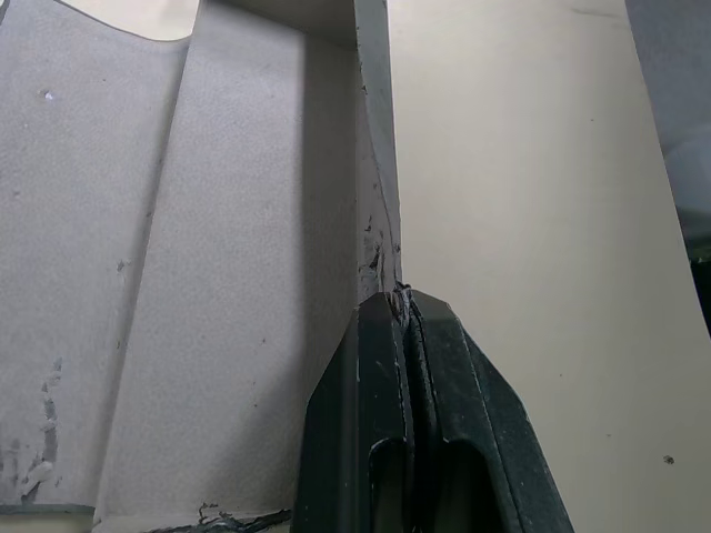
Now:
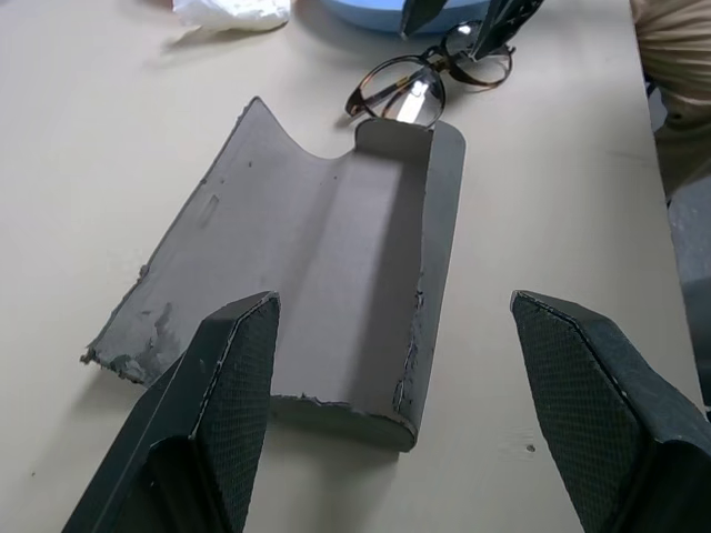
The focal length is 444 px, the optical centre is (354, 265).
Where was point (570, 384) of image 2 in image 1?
on the gripper
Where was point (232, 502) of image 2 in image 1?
on the gripper
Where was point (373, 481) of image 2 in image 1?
out of view
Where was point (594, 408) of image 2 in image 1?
on the gripper
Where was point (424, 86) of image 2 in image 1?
out of view
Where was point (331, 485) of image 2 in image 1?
out of view
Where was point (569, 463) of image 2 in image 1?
on the gripper
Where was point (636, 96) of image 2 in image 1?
out of view
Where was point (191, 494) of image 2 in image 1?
on the gripper
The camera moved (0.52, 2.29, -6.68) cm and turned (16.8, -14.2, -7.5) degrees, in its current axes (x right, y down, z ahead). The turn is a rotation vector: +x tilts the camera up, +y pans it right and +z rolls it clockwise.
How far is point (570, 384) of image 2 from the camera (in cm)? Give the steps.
Match in image 1: it moves with the camera, so can't triangulate
Estimated depth ≈ 7.7 cm
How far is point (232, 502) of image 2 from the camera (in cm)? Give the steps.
Match in image 1: it moves with the camera, so can't triangulate
Estimated depth ≈ 6.8 cm
